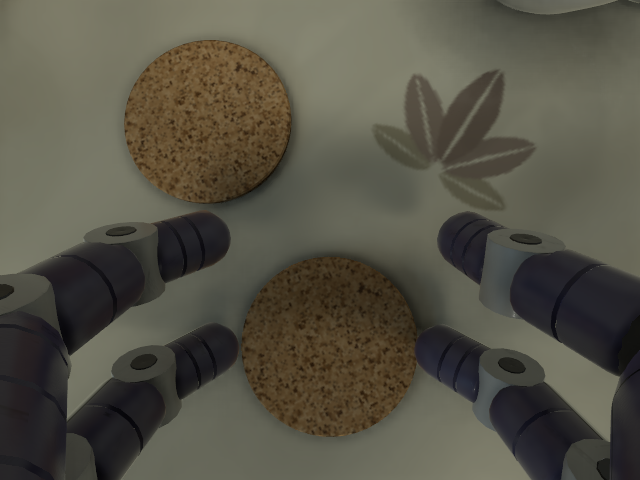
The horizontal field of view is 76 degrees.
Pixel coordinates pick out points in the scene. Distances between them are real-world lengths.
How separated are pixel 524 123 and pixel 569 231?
6.9 centimetres

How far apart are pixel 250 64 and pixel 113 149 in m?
0.098

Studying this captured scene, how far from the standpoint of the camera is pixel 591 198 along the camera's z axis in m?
0.243

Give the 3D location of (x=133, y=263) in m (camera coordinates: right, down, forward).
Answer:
(-0.065, 0.008, 0.144)

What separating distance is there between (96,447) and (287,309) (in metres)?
0.116

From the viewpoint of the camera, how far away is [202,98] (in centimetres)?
24.6

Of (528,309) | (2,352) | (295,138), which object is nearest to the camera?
(2,352)

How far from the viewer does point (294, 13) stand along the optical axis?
256mm

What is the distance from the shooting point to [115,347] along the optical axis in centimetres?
24.0

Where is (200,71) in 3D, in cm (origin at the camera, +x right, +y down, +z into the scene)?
(-7.2, -10.1, 24.8)

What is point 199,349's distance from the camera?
19.0cm

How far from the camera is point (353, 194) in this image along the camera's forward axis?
0.805 ft

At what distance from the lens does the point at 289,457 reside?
0.764 ft

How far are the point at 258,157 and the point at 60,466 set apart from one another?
192 millimetres

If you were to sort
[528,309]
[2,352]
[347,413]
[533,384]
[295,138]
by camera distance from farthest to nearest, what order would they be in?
[295,138] > [347,413] > [533,384] > [528,309] > [2,352]

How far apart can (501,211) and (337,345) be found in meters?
0.124

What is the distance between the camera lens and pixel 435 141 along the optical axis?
247 mm

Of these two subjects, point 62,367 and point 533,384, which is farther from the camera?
point 533,384

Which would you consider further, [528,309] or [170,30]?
[170,30]

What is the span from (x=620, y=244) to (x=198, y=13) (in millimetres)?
290

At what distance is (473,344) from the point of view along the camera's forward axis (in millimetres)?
190

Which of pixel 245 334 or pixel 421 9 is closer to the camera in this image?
pixel 245 334

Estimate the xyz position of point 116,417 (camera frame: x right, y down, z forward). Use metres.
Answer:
(-0.073, 0.064, 0.148)
